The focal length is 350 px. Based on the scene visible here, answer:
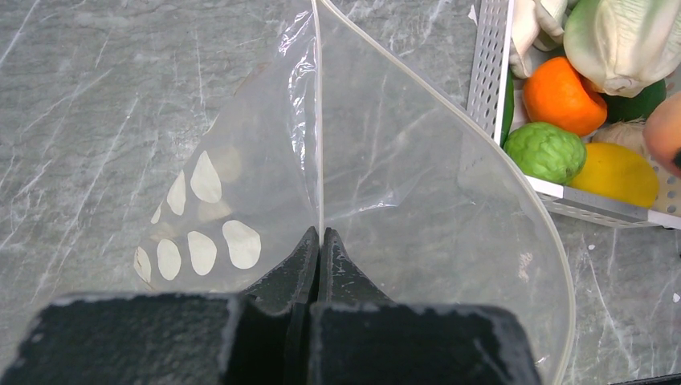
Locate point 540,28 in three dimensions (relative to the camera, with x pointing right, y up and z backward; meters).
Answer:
(0.210, 0.173, -0.357)

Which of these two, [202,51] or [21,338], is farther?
[202,51]

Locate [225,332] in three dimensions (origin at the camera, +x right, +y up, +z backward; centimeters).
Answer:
(-1.1, -1.3, -3.2)

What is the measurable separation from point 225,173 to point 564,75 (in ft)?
1.11

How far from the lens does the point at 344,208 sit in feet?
1.11

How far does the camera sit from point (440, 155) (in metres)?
0.36

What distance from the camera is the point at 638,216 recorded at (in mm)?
287

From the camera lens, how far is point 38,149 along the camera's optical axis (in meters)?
0.31

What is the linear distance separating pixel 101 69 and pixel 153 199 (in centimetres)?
14.2

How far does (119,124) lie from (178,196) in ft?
0.30

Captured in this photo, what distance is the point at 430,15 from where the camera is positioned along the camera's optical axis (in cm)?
40.2

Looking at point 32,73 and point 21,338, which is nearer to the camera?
point 21,338

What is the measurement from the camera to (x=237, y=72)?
0.35 metres

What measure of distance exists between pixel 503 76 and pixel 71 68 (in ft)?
1.32

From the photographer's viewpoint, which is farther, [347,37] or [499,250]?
[347,37]

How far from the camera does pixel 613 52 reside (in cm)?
29.0

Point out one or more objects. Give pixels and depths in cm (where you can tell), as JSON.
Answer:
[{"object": "lime", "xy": [546, 151], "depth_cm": 30.6}, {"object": "clear zip-top bag", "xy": [385, 184]}]

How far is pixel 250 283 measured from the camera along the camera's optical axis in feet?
1.01
